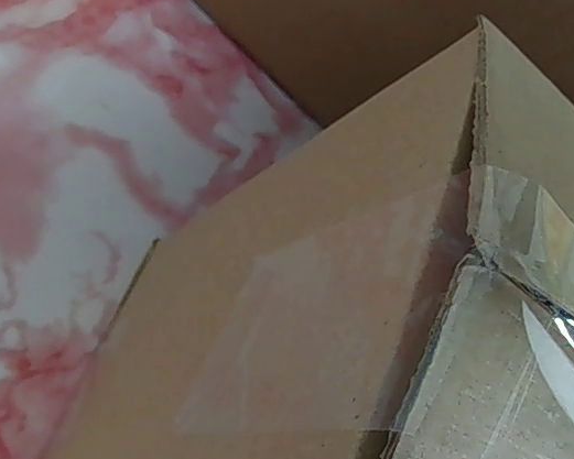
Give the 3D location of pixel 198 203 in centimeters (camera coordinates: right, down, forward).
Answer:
(-3.4, -1.0, 28.9)

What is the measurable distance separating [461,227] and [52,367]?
166mm

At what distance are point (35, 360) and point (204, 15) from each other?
0.167 meters

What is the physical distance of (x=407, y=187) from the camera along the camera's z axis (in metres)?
0.136

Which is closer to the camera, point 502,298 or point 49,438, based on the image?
point 502,298

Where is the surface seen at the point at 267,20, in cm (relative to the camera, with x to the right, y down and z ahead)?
(-0.9, -8.7, 30.3)

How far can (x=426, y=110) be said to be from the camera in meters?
0.146

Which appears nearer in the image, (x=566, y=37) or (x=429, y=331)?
(x=429, y=331)

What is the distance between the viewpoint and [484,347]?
11.4cm

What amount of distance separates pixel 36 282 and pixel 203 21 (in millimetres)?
140

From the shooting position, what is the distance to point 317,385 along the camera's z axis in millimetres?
121

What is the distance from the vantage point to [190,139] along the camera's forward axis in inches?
11.66

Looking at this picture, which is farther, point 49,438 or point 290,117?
point 290,117

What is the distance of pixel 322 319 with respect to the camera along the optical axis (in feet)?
0.437

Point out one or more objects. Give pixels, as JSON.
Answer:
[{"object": "express box", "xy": [304, 274]}]

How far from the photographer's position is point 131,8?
298 mm

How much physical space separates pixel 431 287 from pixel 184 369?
8.1cm

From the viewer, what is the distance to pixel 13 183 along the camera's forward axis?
0.248m
